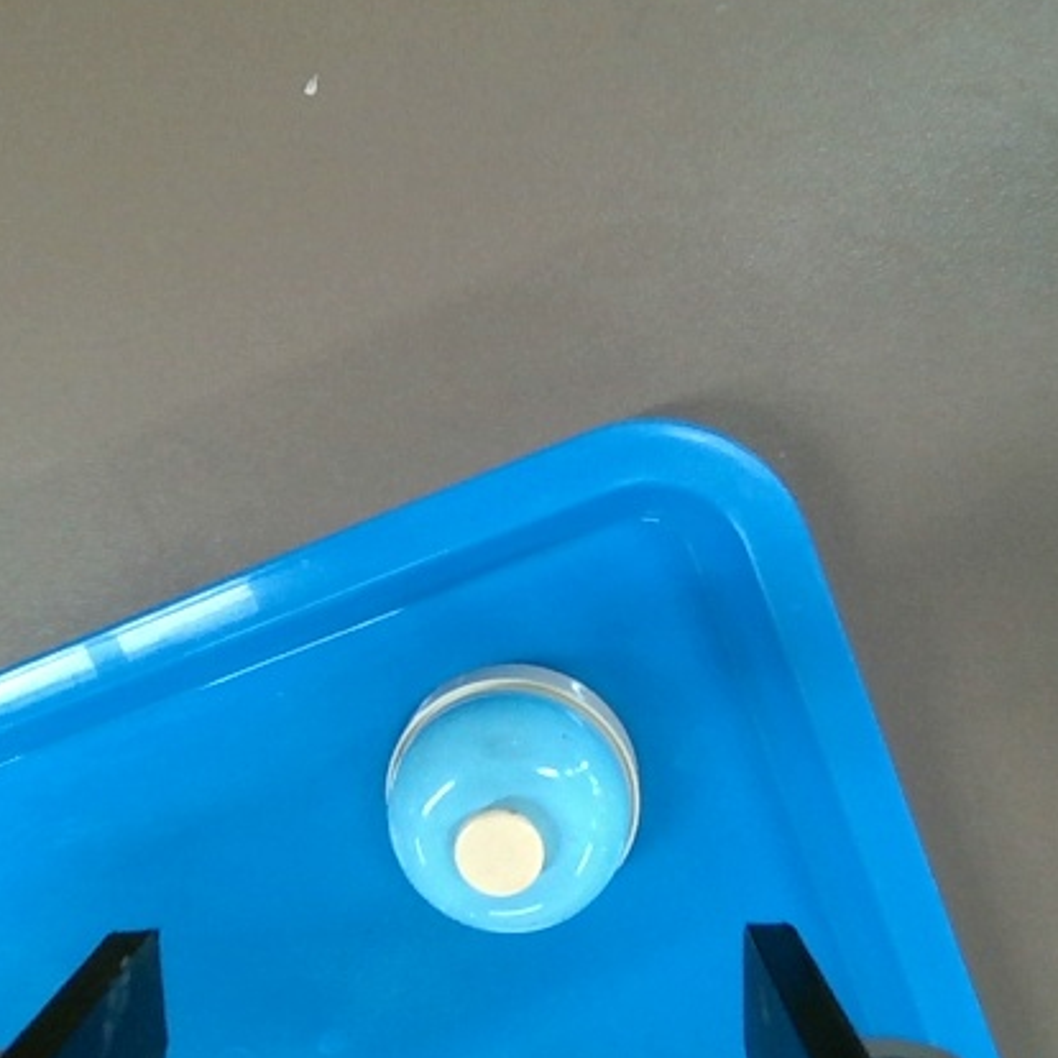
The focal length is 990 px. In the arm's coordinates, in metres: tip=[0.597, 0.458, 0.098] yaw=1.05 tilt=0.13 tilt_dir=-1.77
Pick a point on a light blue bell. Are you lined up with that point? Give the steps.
Light blue bell: at (512, 798)
Where the gripper would land: (495, 817)
Gap right in the image ≈ 0.003 m
Gap up in the image ≈ 0.002 m
Image right, in the arm's axes = (cos(yaw), sin(yaw)) = (cos(1.05), sin(1.05)) = (0.498, 0.867)
Image up, in the arm's axes = (-sin(yaw), cos(yaw)) = (-0.867, 0.498)
Move = gap right * image right + gap up * image up = 0.003 * (0.498, 0.867) + 0.002 * (-0.867, 0.498) = (0.000, 0.004) m
Goal = tip + move = (0.597, 0.458) + (0.000, 0.004) = (0.597, 0.462) m
Length of the move = sqrt(0.000^2 + 0.004^2) = 0.004 m
Lined up (within 0.02 m)? 0.004 < 0.02, so yes
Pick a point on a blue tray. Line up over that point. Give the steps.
Blue tray: at (1, 813)
Where the gripper would land: (495, 817)
Gap right in the image ≈ -0.144 m
Gap up in the image ≈ -0.020 m
Image right, in the arm's axes = (cos(yaw), sin(yaw)) = (cos(1.05), sin(1.05)) = (0.498, 0.867)
Image up, in the arm's axes = (-sin(yaw), cos(yaw)) = (-0.867, 0.498)
Move = gap right * image right + gap up * image up = -0.144 * (0.498, 0.867) + (-0.020) * (-0.867, 0.498) = (-0.054, -0.135) m
Goal = tip + move = (0.597, 0.458) + (-0.054, -0.135) = (0.543, 0.323) m
Length of the move = sqrt((-0.054)^2 + (-0.135)^2) = 0.145 m
Lined up to begin with (within 0.02 m)? 0.145 >= 0.02, so no
